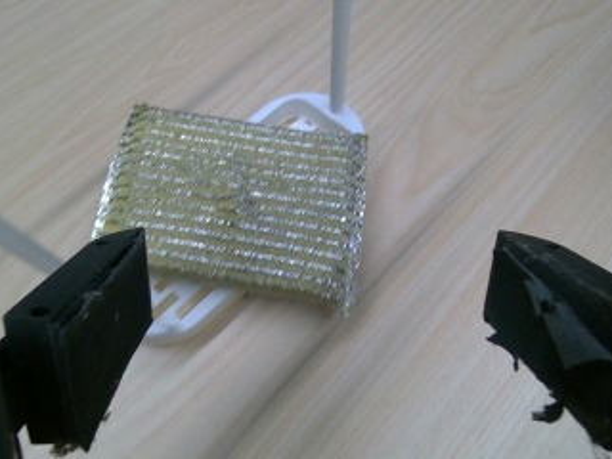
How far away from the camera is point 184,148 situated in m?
0.202

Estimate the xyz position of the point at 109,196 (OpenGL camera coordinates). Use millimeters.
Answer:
(-95, 16, -194)

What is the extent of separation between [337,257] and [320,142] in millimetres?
60

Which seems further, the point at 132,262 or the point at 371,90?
the point at 371,90

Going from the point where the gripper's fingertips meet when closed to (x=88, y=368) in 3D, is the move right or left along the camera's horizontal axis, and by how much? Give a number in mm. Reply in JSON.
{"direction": "left", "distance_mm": 39}

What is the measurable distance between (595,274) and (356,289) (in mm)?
142

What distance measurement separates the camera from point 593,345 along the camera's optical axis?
0.069m

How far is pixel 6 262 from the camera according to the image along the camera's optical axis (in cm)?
22.3

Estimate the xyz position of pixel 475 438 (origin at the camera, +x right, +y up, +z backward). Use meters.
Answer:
(0.075, -0.093, -0.188)

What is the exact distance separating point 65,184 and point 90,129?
42 millimetres

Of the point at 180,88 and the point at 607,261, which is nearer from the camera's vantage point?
the point at 607,261

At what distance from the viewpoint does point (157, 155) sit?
200 mm

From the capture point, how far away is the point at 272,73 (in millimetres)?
276

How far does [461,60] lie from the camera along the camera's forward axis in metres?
0.277

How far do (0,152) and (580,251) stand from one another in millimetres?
345

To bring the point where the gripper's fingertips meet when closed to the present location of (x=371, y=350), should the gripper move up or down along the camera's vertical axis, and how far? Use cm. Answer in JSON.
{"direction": "down", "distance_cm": 5.1}

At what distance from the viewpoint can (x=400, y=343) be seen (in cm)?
20.4

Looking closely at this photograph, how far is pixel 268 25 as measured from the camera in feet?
0.968

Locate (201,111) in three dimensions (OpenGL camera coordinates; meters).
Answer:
(-0.067, 0.076, -0.264)

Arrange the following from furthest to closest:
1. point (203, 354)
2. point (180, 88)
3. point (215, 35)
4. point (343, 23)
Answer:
point (215, 35) > point (180, 88) > point (203, 354) > point (343, 23)

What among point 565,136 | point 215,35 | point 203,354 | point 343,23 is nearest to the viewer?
point 343,23

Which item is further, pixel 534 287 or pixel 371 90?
pixel 371 90

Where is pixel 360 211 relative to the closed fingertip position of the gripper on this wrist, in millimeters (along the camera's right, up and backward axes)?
(23, 16, -87)

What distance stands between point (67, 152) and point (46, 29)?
121 millimetres

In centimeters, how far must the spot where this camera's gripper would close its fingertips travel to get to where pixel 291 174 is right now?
9.4

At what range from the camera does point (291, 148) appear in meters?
0.206

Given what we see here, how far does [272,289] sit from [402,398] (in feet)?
0.259
